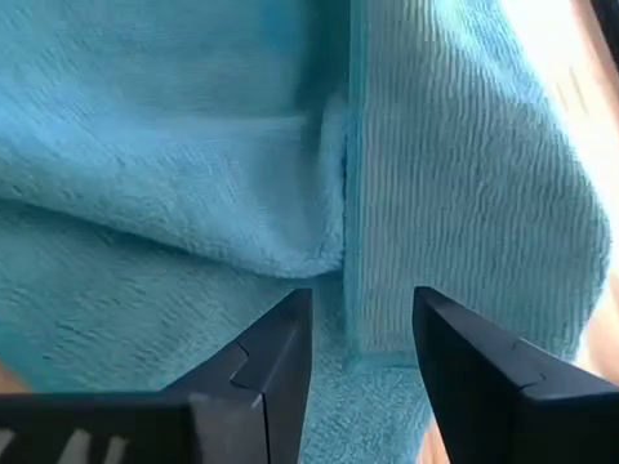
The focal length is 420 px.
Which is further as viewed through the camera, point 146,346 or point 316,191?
point 316,191

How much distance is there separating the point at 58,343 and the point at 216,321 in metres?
0.038

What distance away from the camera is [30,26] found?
0.121m

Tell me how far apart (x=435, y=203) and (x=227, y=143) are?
2.70 inches

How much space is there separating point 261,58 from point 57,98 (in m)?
0.071

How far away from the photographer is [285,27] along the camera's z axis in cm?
16.7

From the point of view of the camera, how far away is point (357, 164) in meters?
0.134

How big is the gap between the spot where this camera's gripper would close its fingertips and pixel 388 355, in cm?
3.5

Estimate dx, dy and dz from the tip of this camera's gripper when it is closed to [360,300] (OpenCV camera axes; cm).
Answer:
(0.1, 0.3, 2.4)

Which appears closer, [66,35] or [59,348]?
[59,348]

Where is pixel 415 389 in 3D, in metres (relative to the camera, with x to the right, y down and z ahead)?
(0.036, 0.053, 0.139)

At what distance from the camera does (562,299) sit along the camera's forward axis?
128 millimetres

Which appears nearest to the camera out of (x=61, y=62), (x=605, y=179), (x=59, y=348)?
(x=59, y=348)

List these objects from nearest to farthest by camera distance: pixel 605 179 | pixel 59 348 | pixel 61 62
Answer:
pixel 59 348
pixel 61 62
pixel 605 179

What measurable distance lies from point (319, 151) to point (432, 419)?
10.2 cm

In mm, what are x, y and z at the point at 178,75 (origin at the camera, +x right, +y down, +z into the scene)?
(-43, -52, 140)

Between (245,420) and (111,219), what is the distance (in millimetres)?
80

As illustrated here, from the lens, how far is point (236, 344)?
0.073 meters

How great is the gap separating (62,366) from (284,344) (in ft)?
0.200

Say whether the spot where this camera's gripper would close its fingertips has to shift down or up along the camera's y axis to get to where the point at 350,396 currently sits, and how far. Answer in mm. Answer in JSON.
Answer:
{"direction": "down", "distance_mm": 32}

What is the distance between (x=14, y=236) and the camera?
10.3 centimetres

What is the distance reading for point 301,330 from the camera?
0.082 m

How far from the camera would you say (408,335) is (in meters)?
0.133

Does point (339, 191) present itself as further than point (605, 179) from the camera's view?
No

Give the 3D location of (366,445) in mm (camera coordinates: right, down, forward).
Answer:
(18, 66, 128)

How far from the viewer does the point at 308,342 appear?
0.300 feet

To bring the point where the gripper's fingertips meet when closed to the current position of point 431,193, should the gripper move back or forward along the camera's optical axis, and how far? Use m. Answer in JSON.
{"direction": "forward", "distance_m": 0.023}
